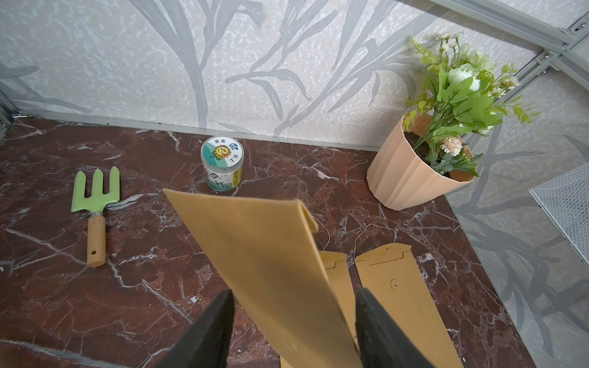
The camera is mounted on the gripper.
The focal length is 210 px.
1. How much farther forward along the tool axis is the small labelled jar @ 221,150 than the fingertips?
0.343 m
2. Checking alignment with the small labelled jar @ 221,150: does the arm go left or right?
left
